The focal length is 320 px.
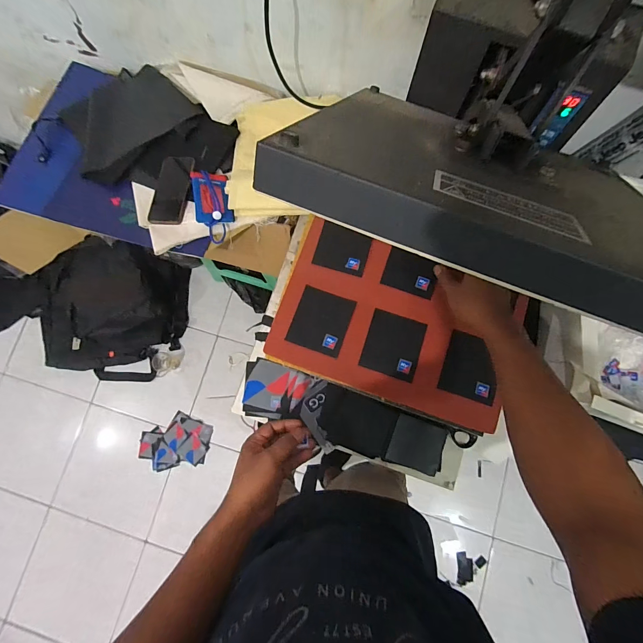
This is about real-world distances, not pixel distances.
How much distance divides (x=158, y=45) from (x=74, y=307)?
0.928 metres

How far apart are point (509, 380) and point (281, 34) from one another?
73.6 cm

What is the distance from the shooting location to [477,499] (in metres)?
1.172

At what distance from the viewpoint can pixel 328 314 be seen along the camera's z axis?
0.537 meters

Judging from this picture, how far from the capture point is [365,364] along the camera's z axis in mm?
522

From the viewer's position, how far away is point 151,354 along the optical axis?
1.280 m

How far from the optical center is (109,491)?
1.218 meters

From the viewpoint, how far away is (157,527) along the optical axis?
1.177 m

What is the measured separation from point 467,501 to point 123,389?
1.360 meters

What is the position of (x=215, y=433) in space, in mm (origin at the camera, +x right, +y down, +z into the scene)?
(-405, 428, 1239)

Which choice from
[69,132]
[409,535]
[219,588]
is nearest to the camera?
[219,588]

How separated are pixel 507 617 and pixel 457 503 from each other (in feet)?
1.095

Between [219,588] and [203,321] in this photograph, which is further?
[203,321]

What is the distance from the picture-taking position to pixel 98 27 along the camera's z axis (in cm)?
72.1

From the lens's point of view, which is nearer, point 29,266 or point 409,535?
point 409,535

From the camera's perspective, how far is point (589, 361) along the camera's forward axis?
49.1 centimetres

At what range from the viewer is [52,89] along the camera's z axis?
81.5cm

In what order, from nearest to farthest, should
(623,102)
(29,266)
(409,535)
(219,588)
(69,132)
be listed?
(219,588)
(409,535)
(623,102)
(69,132)
(29,266)

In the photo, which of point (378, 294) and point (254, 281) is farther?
point (254, 281)

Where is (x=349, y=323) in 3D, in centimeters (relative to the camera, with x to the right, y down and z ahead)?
(4.7, 0.4, 53.5)

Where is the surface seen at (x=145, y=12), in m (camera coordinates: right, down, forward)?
(-0.361, -0.634, 0.664)

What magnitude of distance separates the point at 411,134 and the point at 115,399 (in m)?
1.361

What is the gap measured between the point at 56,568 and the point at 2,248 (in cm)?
122.7
